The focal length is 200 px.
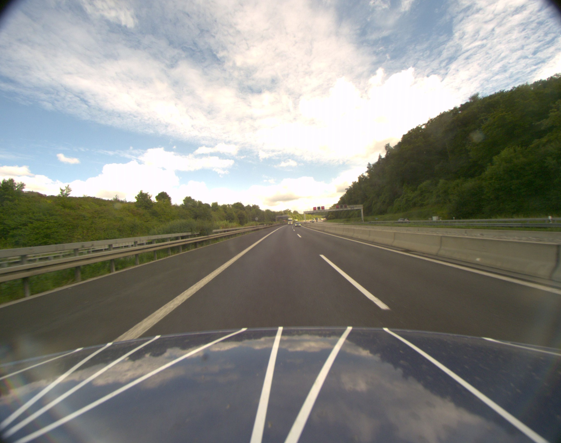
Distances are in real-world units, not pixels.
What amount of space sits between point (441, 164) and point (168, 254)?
86.9 m

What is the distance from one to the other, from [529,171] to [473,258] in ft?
134

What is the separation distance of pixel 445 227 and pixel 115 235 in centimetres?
5674

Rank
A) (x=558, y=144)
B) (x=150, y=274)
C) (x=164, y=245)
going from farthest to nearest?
(x=558, y=144), (x=164, y=245), (x=150, y=274)

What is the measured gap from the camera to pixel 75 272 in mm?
6555

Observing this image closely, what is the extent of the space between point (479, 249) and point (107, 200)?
77.2 m

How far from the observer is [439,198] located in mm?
62042

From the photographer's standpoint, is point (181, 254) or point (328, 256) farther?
point (181, 254)

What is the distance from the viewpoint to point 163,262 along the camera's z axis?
10097mm

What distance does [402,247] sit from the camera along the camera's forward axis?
10.8m

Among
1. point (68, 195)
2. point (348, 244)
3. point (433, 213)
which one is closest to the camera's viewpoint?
point (348, 244)

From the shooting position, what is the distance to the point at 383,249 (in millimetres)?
11367

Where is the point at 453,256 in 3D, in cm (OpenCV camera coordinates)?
(644, 131, 755)

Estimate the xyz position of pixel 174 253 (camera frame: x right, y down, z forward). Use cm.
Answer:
(-662, 202, 1276)

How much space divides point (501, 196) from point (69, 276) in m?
54.2

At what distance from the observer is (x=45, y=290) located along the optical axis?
5745 millimetres

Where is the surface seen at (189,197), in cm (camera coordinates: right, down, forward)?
(-3399, -891, 7635)

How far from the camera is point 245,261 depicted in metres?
9.11

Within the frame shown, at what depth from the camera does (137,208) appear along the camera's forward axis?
5320 cm

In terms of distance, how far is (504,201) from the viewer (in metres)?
37.0

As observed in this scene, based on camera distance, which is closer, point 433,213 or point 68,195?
point 68,195

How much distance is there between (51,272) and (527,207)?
178 feet

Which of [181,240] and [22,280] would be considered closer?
[22,280]
